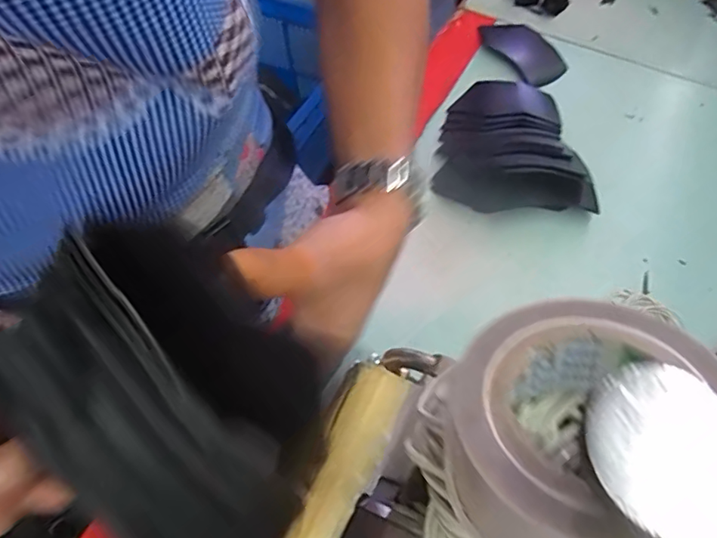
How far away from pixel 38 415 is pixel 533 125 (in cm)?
53.2

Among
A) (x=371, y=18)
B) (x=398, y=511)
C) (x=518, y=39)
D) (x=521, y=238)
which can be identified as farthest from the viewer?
(x=518, y=39)

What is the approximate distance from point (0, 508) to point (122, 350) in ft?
0.24

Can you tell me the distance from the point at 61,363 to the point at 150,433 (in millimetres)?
42

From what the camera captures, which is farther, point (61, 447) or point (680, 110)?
point (680, 110)

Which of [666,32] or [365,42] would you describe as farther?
[666,32]

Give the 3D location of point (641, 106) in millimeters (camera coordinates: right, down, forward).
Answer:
(343, -197, 607)

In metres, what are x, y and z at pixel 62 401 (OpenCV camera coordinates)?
(-0.096, 0.043, 0.192)

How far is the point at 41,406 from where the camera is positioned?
19.1 cm

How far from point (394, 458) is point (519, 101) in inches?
18.62

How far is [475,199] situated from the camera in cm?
55.7

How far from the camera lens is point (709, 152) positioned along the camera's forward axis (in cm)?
58.2

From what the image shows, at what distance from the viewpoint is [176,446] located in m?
0.19

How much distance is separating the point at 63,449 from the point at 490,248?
0.42 m

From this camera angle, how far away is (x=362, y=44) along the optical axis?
0.31 m

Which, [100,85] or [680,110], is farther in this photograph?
[680,110]

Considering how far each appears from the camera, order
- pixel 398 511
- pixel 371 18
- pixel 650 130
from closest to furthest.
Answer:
pixel 398 511 < pixel 371 18 < pixel 650 130

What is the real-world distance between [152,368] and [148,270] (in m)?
0.04

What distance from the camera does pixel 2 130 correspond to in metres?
0.20

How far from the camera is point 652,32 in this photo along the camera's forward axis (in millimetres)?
718

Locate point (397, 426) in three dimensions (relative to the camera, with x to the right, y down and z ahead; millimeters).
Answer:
(23, 88, 305)

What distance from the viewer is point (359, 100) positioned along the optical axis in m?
0.31

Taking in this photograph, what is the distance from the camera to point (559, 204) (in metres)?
0.53
